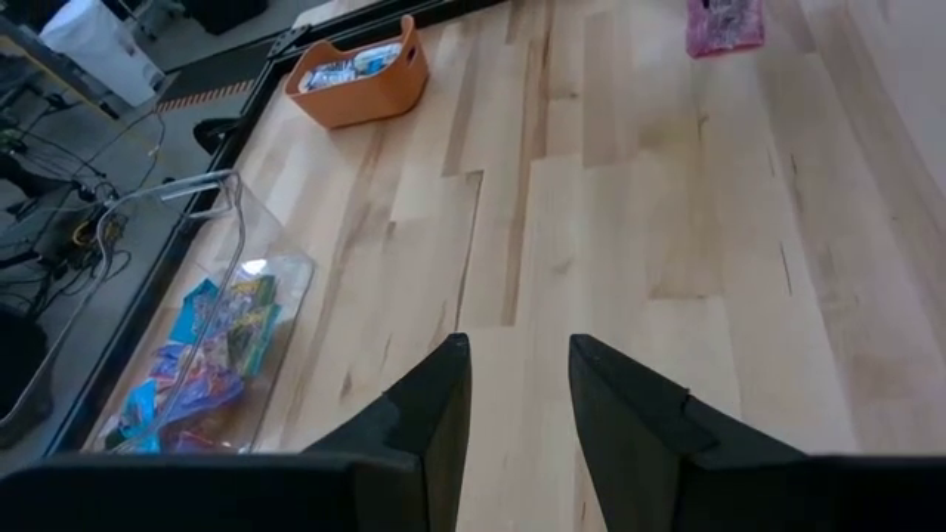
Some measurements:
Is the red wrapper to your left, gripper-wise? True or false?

false

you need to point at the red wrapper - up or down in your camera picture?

up

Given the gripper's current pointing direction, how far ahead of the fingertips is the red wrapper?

~14 inches

